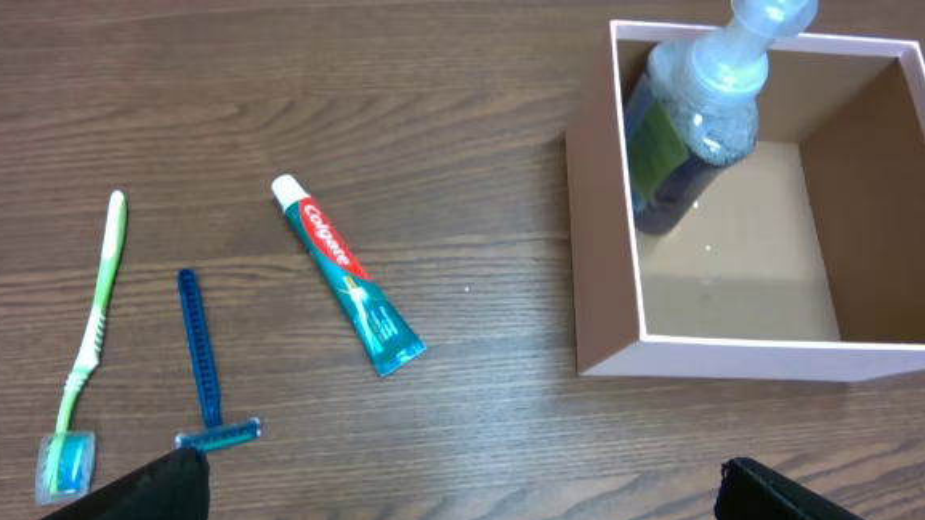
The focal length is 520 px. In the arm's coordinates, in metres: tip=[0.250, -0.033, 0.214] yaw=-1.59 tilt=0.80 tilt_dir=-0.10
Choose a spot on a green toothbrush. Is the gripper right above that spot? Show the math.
Green toothbrush: pixel (68, 446)
Spot straight below the gripper: (434, 473)
Gap right in the picture: about -0.202 m
Gap up in the picture: about 0.012 m
Picture right, in the arm's axes = (cos(yaw), sin(yaw)) = (cos(-1.59), sin(-1.59)) = (-0.019, -1.000)
Picture up, in the arm's axes = (-sin(yaw), cos(yaw)) = (1.000, -0.019)
Move = gap right * picture right + gap up * picture up = -0.202 * (-0.019, -1.000) + 0.012 * (1.000, -0.019) = (0.016, 0.202) m
Goal = tip + move = (0.250, -0.033) + (0.016, 0.202) = (0.266, 0.169) m
Distance to move = sqrt(0.016^2 + 0.202^2) = 0.203 m
Lined up (within 0.02 m)? 0.203 >= 0.02, so no
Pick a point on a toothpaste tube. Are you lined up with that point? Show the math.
Toothpaste tube: pixel (391, 342)
Spot straight below the gripper: (434, 473)
Gap right in the picture: about -0.027 m
Gap up in the picture: about 0.074 m
Picture right, in the arm's axes = (cos(yaw), sin(yaw)) = (cos(-1.59), sin(-1.59)) = (-0.019, -1.000)
Picture up, in the arm's axes = (-sin(yaw), cos(yaw)) = (1.000, -0.019)
Move = gap right * picture right + gap up * picture up = -0.027 * (-0.019, -1.000) + 0.074 * (1.000, -0.019) = (0.075, 0.026) m
Goal = tip + move = (0.250, -0.033) + (0.075, 0.026) = (0.325, -0.007) m
Distance to move = sqrt(0.075^2 + 0.026^2) = 0.079 m
Lined up (within 0.02 m)? 0.079 >= 0.02, so no
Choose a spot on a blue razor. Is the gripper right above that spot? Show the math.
Blue razor: pixel (220, 435)
Spot straight below the gripper: (434, 473)
Gap right in the picture: about -0.123 m
Gap up in the picture: about 0.020 m
Picture right, in the arm's axes = (cos(yaw), sin(yaw)) = (cos(-1.59), sin(-1.59)) = (-0.019, -1.000)
Picture up, in the arm's axes = (-sin(yaw), cos(yaw)) = (1.000, -0.019)
Move = gap right * picture right + gap up * picture up = -0.123 * (-0.019, -1.000) + 0.020 * (1.000, -0.019) = (0.022, 0.123) m
Goal = tip + move = (0.250, -0.033) + (0.022, 0.123) = (0.272, 0.090) m
Distance to move = sqrt(0.022^2 + 0.123^2) = 0.125 m
Lined up (within 0.02 m)? 0.125 >= 0.02, so no
